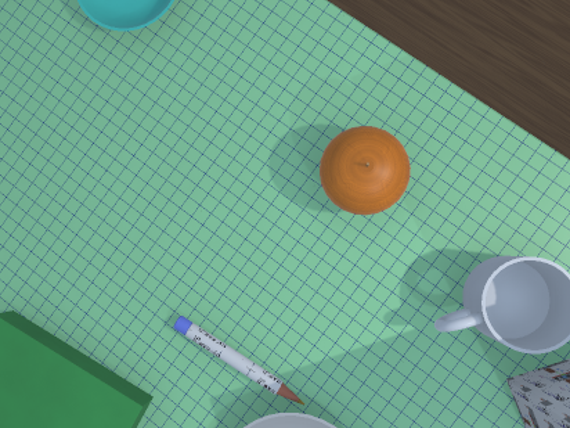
**Is the box at pixel [38, 423] less than 30 inches away from where the picture was taken?**
Yes.

**Range to the spot at [234, 87]? I need it in inches. A rough figure will do. Leave out the unit.**
27

**Could you estimate how far the spot at [139, 256] is from the camera? I need it in inches. A rough figure will do. Leave out the unit.**
27

**Please tell me the depth of the spot at [111, 7] as seen from the camera. I need it in inches. A rough figure will do. Leave out the unit.**
27

**what is distance between the spot at [107, 407] and the box at pixel [38, 423]
I need it in inches. A rough figure will do. Leave out the unit.**
3

**How long would a straight line from the spot at [228, 258] to the spot at [100, 2] be? I need it in inches. A rough figure will do. Leave out the unit.**
12

**Let me know the depth of the spot at [107, 407]. I need it in inches. A rough figure will do. Leave out the unit.**
25

**What is the distance between the spot at [139, 256] and the spot at [234, 87], measured point to point? I need it in inches. A rough figure will do. Leave out the unit.**
8

